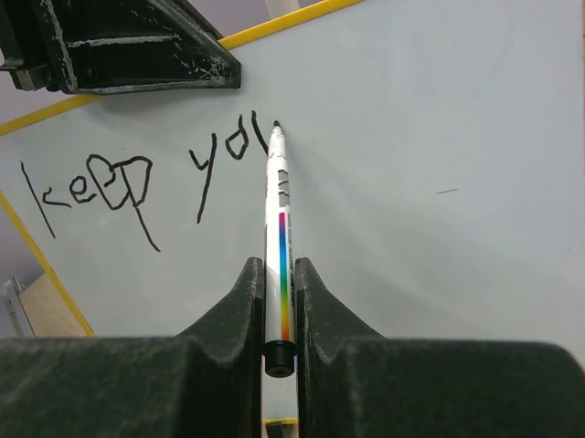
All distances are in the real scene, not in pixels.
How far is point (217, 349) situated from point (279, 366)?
4.6 centimetres

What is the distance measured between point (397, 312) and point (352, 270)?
1.60 inches

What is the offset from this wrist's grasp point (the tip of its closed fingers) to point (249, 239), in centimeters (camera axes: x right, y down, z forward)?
(-2.2, -1.5, 9.9)

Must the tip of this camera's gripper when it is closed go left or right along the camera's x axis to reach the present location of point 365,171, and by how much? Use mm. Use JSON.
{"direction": "right", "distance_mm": 43}

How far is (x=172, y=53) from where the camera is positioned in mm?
191

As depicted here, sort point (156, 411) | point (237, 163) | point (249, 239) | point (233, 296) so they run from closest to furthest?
1. point (156, 411)
2. point (233, 296)
3. point (237, 163)
4. point (249, 239)

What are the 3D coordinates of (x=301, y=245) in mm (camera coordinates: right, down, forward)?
(5, 16, 240)

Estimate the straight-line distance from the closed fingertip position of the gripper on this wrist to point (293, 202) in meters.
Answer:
0.09

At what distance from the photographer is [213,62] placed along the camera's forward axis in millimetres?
193

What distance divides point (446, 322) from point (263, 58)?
0.612ft

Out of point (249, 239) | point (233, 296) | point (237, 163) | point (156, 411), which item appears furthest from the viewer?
point (249, 239)

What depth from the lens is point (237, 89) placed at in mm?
207

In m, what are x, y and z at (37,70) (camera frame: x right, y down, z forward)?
(-0.120, -0.070, 0.183)

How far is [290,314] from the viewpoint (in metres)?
0.12

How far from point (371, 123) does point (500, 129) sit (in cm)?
6.0

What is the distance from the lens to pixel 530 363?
0.110ft

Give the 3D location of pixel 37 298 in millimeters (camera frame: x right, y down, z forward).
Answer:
(-380, 119, 575)

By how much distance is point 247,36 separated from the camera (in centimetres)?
19.4

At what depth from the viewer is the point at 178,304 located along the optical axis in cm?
28.4

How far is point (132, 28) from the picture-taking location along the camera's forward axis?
18.5cm

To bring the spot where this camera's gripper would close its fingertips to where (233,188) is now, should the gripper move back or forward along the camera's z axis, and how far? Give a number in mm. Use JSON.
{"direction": "forward", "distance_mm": 85}

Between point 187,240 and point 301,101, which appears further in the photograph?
point 187,240

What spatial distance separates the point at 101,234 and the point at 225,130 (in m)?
0.12

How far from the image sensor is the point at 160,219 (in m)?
0.25

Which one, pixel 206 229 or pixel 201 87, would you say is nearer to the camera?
pixel 201 87

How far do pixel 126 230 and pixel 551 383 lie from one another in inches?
10.51
